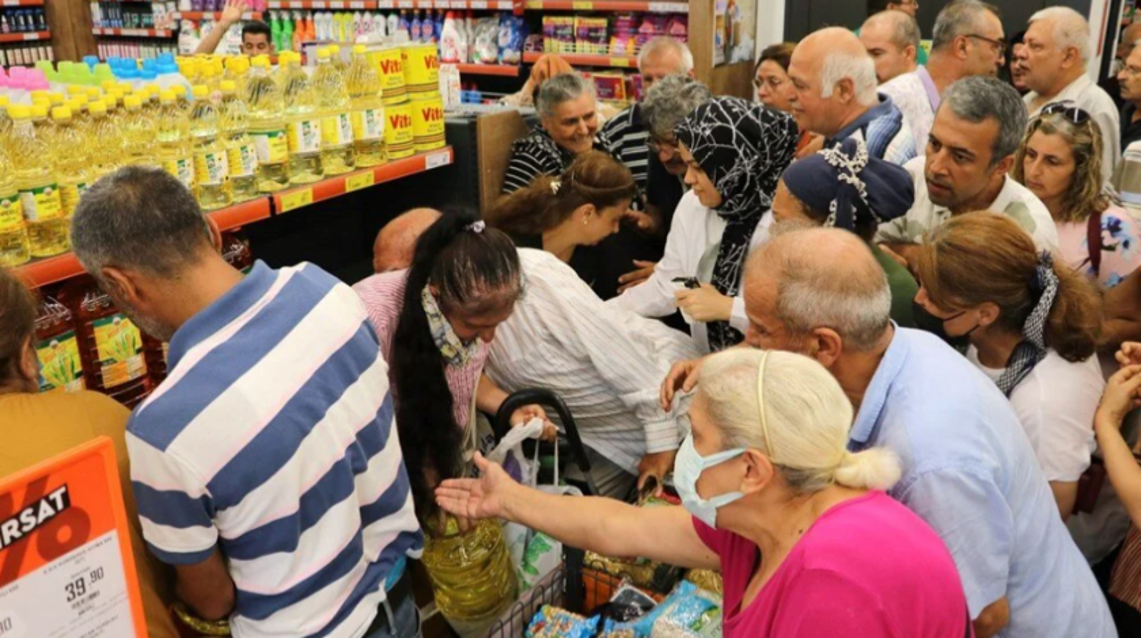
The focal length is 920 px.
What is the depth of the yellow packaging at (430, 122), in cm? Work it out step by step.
Endpoints: (424, 98), (431, 150)
Physical size ≈ 20.4 cm
Size in pixels = sqrt((431 - 424)^2 + (150 - 98)^2) = 52 px
Distance = focal length * physical size / size in pixels = 920 * 20.4 / 52 = 360.9 cm
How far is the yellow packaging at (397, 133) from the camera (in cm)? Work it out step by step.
Endpoints: (395, 104), (401, 158)
Physical size ≈ 20.5 cm
Size in pixels = sqrt((401 - 395)^2 + (158 - 104)^2) = 54 px
Distance = focal length * physical size / size in pixels = 920 * 20.5 / 54 = 349.3 cm
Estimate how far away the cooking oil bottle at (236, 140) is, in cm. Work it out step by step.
Endpoints: (226, 79), (248, 199)
Physical size ≈ 37.8 cm
Size in pixels = sqrt((248 - 226)^2 + (199 - 79)^2) = 122 px
Distance = focal length * physical size / size in pixels = 920 * 37.8 / 122 = 285.0 cm
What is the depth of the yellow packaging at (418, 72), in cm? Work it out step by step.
Endpoints: (420, 44), (420, 94)
Physical size ≈ 18.9 cm
Size in pixels = 94 - 44 = 50 px
Distance = focal length * physical size / size in pixels = 920 * 18.9 / 50 = 347.8 cm
